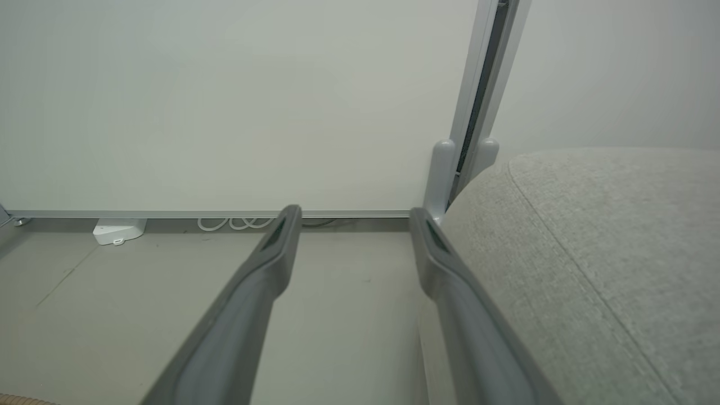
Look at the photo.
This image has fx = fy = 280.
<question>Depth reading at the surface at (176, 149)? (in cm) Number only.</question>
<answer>48.6</answer>
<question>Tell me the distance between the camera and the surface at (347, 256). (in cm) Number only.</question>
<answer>58.8</answer>
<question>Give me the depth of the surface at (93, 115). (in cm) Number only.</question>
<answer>44.3</answer>
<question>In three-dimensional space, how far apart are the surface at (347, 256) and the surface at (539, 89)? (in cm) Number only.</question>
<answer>46.7</answer>
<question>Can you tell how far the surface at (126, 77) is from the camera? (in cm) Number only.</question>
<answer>41.2</answer>
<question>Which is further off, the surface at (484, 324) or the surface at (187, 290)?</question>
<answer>surface at (187, 290)</answer>
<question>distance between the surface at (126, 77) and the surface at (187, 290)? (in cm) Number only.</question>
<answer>37.3</answer>
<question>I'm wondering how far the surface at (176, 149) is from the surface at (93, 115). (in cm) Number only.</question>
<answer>13.7</answer>
